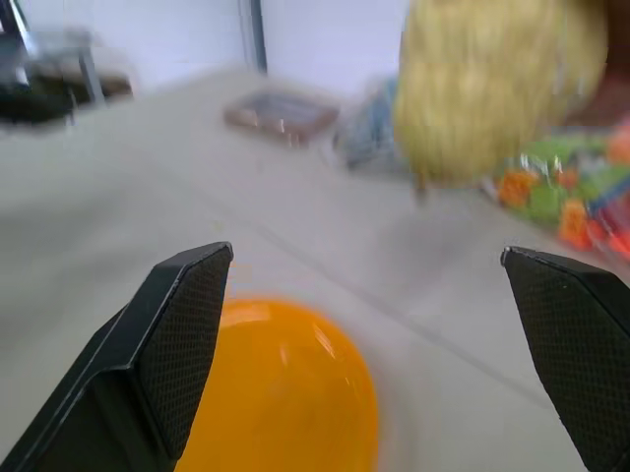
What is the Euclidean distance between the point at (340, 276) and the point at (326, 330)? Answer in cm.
Approximately 8.8 centimeters.
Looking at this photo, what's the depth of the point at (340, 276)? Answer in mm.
Maybe 399 millimeters.
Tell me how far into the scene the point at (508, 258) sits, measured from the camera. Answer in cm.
Depth: 9.9 centimeters.
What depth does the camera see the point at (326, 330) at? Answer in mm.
Maybe 320 millimeters.
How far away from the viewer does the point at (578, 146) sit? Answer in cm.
Roughly 44.8 centimeters.
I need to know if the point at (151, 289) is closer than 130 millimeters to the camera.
yes
